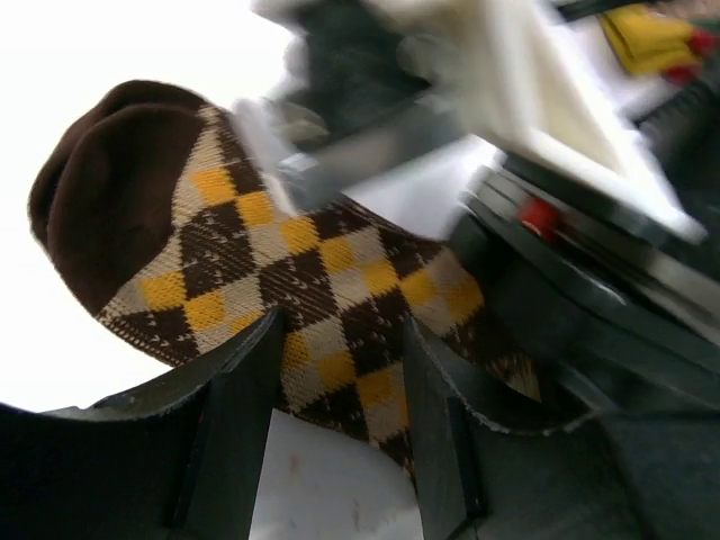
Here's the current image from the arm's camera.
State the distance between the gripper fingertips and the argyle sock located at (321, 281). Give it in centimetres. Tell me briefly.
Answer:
1.7cm from the fingertips.
